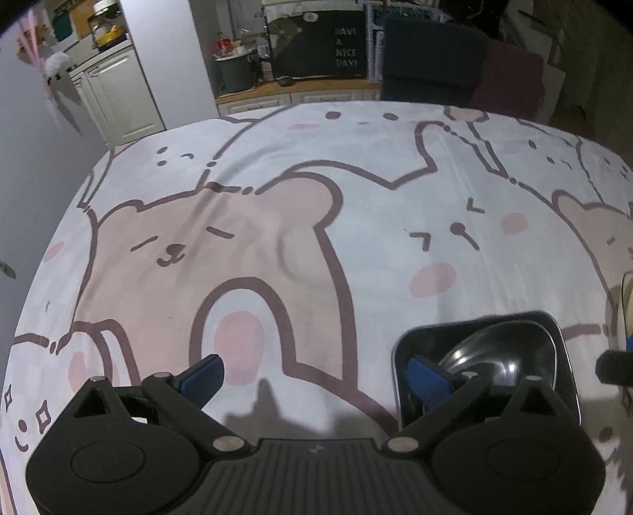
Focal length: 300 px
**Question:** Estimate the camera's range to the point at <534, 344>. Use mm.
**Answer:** ~162 mm

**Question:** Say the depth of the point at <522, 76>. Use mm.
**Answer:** ~1180 mm

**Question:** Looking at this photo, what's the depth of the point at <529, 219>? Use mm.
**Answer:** ~275 mm

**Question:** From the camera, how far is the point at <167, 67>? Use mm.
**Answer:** ~1323 mm

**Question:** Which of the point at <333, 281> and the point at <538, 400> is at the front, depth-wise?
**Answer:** The point at <538, 400>

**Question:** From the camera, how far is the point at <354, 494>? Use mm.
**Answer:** ~46 mm

